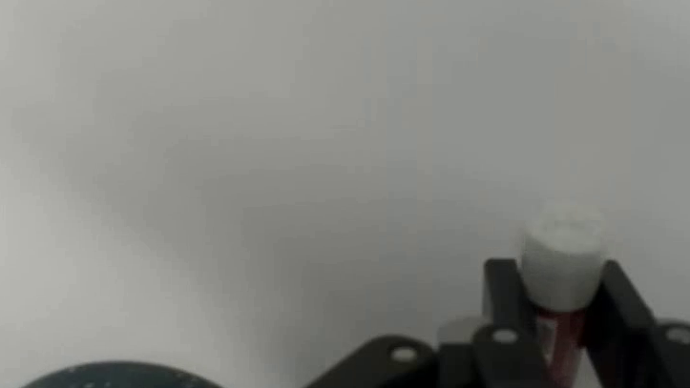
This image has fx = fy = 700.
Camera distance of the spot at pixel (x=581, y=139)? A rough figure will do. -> Looks like 179 millimeters.
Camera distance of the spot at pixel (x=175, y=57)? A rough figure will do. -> Looks like 174 millimeters.
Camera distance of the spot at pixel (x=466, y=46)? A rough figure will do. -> Looks like 172 millimeters.
